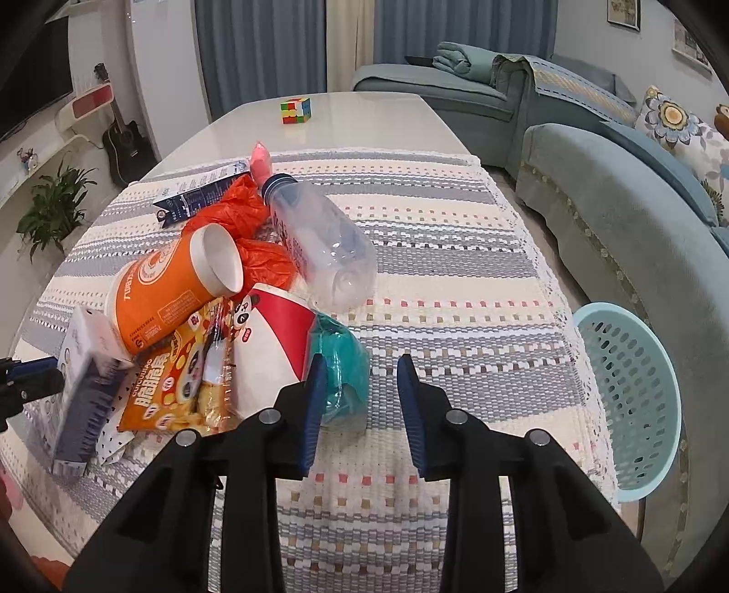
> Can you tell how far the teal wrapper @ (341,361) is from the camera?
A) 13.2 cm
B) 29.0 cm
A
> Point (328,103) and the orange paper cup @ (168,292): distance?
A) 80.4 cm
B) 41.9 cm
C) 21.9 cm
A
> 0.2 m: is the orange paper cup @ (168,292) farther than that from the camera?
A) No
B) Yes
A
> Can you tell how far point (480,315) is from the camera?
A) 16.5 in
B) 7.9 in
B
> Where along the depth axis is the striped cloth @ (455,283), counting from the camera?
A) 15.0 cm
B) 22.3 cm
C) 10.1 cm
B
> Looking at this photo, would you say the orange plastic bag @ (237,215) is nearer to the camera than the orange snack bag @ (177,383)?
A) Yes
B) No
B
